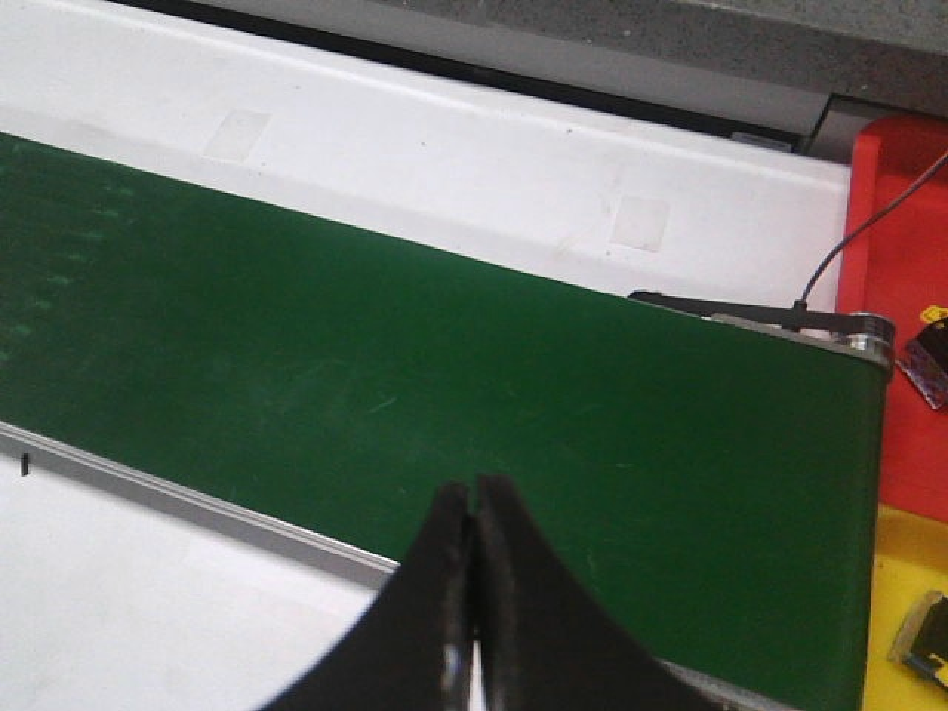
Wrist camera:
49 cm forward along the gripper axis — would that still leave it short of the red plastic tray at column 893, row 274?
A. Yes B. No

B. No

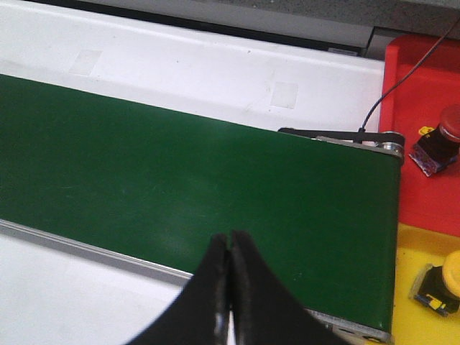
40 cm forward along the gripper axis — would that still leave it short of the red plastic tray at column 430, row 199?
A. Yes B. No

B. No

